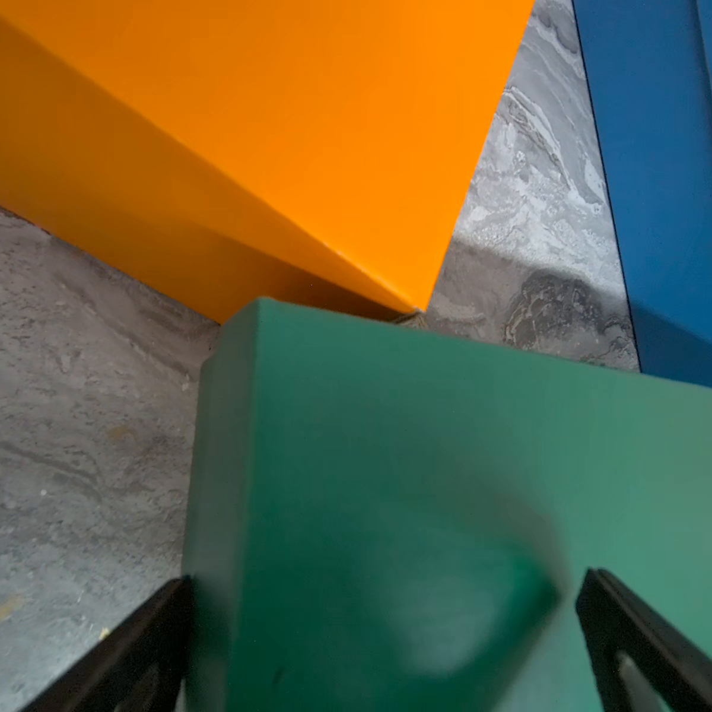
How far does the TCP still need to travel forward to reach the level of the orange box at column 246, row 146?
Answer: 3.0 centimeters
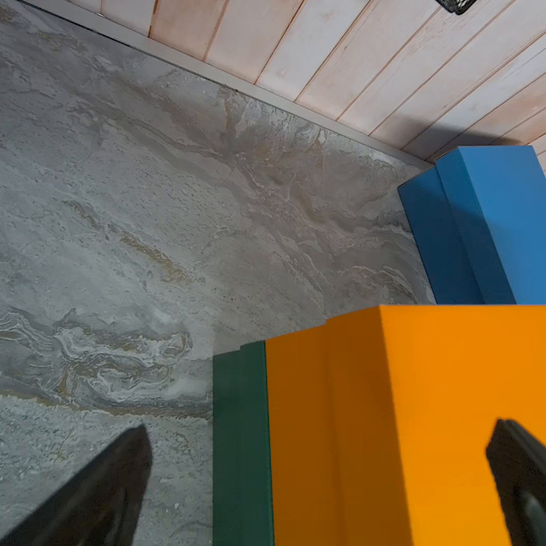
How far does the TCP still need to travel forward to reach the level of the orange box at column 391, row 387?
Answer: 4.1 centimeters
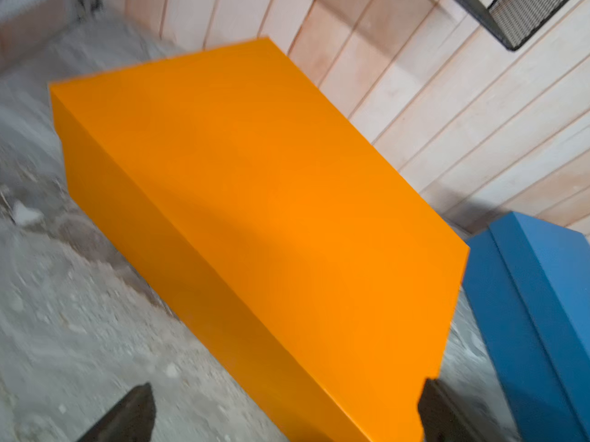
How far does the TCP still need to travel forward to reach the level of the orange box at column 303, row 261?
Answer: 12.4 centimeters
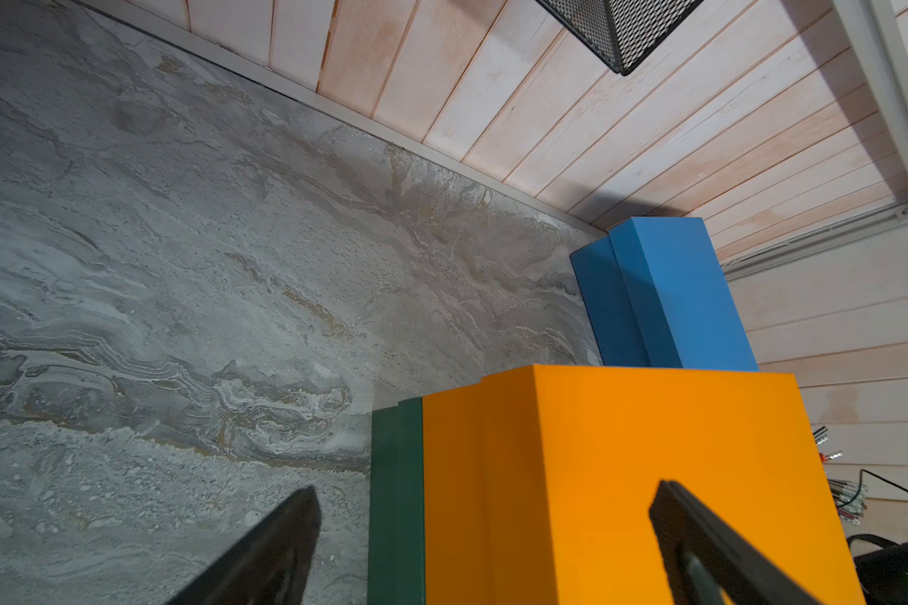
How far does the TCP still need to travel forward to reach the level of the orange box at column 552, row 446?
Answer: 4.0 centimeters
